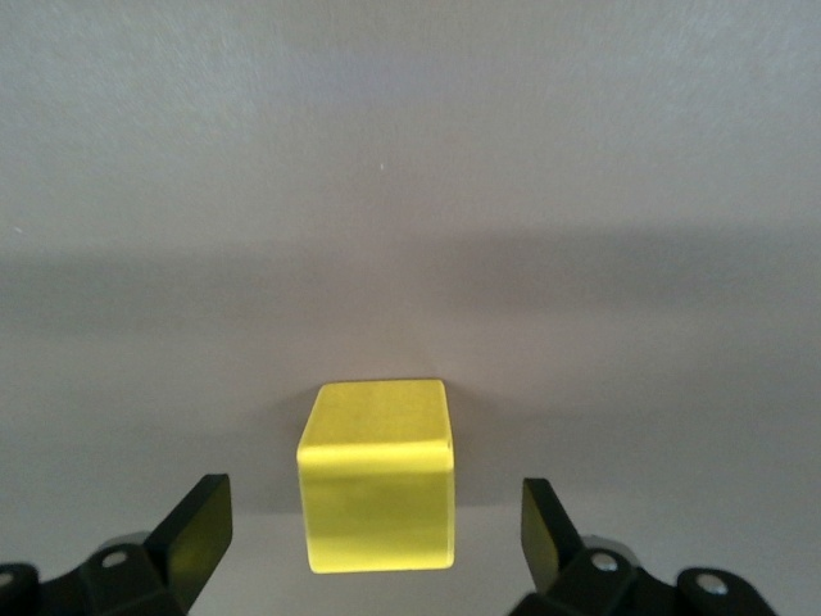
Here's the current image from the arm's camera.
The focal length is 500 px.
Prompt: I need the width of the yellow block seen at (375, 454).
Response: around 1.9 inches

